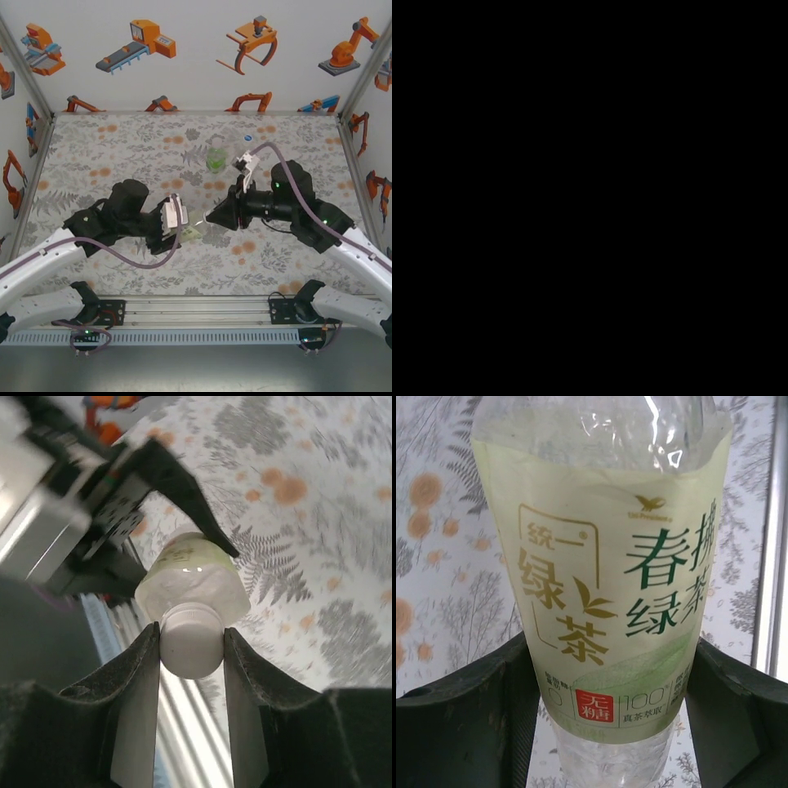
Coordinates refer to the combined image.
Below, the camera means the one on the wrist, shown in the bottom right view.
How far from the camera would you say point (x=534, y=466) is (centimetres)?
Around 6.2 centimetres.
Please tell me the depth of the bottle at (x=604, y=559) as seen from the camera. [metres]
Around 0.067 metres.
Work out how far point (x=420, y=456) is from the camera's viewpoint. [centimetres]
Around 38.1 centimetres.
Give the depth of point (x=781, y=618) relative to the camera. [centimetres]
Around 29.5 centimetres.
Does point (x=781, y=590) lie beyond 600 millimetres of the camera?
No.
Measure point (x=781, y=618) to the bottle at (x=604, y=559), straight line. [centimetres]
Around 29.1 centimetres.
